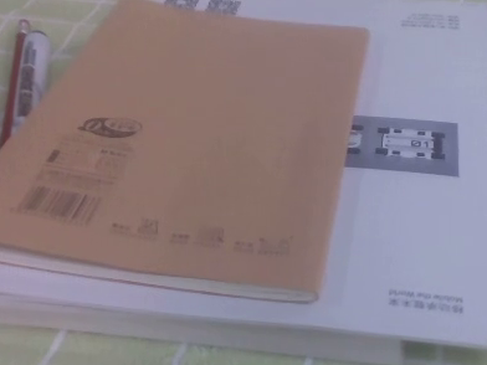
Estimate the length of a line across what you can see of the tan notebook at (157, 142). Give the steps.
Actual size: about 14.1 cm
Endpoints: (23, 124), (342, 168)
Size in the image = sqrt((342 - 23)^2 + (168 - 124)^2) = 322 px
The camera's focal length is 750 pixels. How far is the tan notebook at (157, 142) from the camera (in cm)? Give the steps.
Distance from the camera = focal length * actual size / size in the image = 750 * 14.1 / 322 = 32.8 cm
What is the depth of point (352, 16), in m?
0.447
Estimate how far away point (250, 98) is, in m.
0.360
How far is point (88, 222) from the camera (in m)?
0.289
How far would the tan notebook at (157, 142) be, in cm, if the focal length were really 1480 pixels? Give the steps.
Distance from the camera = focal length * actual size / size in the image = 1480 * 14.1 / 322 = 64.8 cm
